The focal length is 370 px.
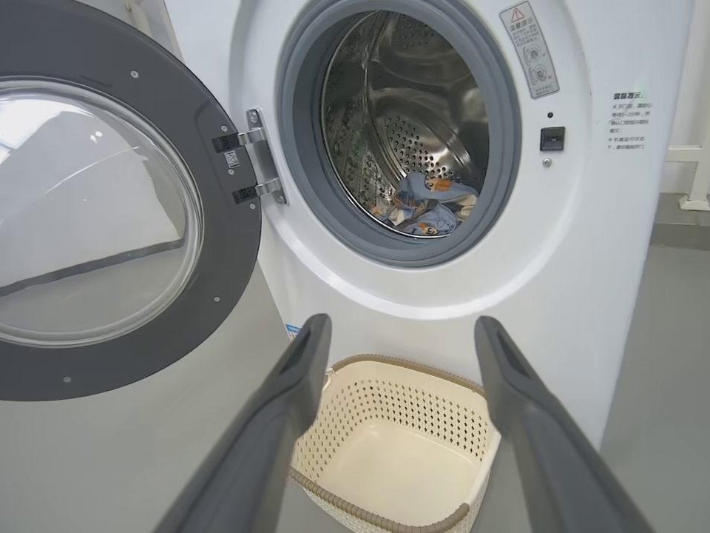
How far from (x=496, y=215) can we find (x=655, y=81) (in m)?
0.183

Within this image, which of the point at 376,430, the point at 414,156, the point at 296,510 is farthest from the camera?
the point at 414,156

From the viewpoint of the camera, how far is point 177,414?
748mm

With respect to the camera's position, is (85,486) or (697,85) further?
(697,85)

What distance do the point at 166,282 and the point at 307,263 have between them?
7.83 inches

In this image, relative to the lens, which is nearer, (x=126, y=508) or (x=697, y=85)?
(x=126, y=508)

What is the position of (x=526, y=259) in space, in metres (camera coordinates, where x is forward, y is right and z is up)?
(0.392, 0.196, 0.007)

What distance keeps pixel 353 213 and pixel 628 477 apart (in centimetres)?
54.0

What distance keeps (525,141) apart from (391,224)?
29.1 cm

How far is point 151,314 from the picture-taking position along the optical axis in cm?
49.1

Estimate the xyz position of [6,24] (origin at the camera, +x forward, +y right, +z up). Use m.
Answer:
(0.350, -0.332, 0.231)

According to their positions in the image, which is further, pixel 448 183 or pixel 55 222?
pixel 448 183

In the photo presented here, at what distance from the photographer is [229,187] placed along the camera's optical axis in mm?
511

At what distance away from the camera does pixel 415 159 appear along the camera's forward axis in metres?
0.769

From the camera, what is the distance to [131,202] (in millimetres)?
445

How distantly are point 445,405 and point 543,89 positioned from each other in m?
0.431

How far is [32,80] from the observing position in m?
0.372

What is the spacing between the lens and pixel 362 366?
1.926ft

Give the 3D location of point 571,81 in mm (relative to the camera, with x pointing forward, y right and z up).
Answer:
(291, 188, 161)

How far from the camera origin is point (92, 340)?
1.510ft

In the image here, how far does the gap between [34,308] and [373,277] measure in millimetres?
403

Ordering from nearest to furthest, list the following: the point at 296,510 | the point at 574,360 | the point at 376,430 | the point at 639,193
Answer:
the point at 639,193 → the point at 574,360 → the point at 296,510 → the point at 376,430

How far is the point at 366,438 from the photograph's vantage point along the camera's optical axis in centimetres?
60.6
